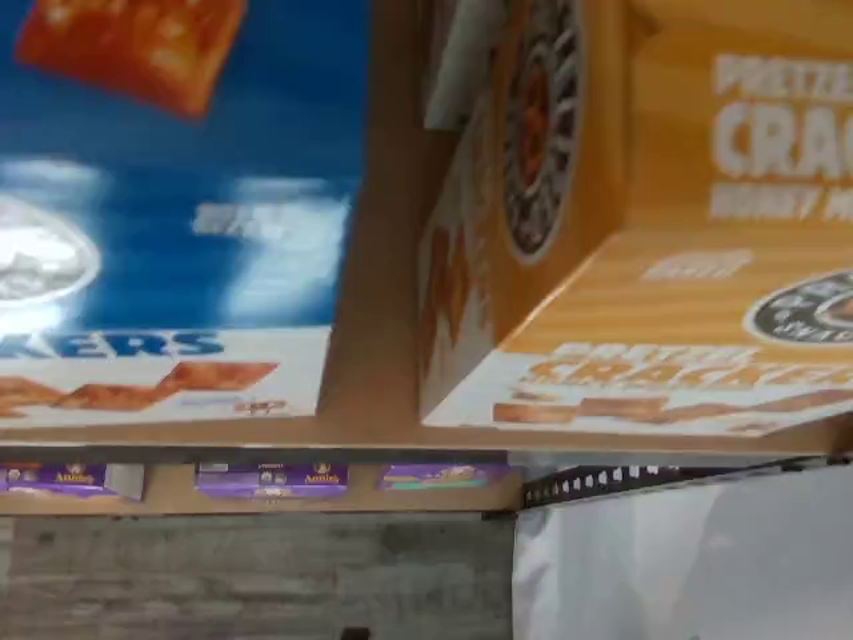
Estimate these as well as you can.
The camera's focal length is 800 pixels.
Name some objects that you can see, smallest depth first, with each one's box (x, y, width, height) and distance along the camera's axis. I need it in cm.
1. blue cracker box: [0, 0, 369, 428]; 11.1 cm
2. orange pretzel cracker box: [419, 0, 434, 437]; 11.9 cm
3. purple snack box: [0, 463, 144, 37]; 71.7 cm
4. purple snack box: [196, 463, 152, 36]; 73.4 cm
5. purple snack box: [380, 464, 130, 27]; 83.6 cm

